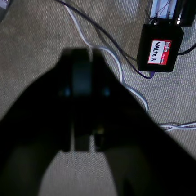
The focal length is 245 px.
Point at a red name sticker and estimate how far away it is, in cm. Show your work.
Location: (160, 53)
Edge pixels: (156, 64), (162, 40)
Apparent size = √((162 − 156)² + (64 − 40)²) = 25 px
Physical size ≈ 7.2 cm
Depth = focal length × physical size / apparent size = 245 × 7.2 / 25 = 70.6 cm
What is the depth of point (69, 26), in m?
0.737
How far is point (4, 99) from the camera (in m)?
0.920
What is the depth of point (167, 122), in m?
0.947
